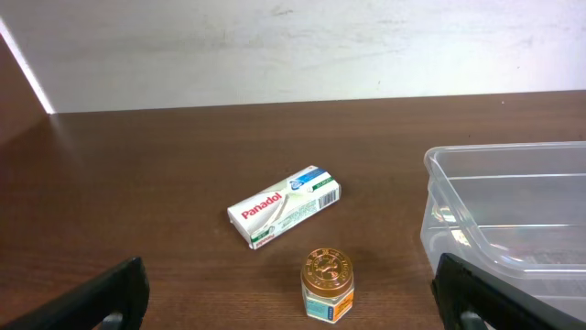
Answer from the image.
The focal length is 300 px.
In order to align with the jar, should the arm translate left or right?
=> right
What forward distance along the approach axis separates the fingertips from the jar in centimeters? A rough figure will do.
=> 9 cm
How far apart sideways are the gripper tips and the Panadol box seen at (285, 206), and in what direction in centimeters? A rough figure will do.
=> 1 cm to the left
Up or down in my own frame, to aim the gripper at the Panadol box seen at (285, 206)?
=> down
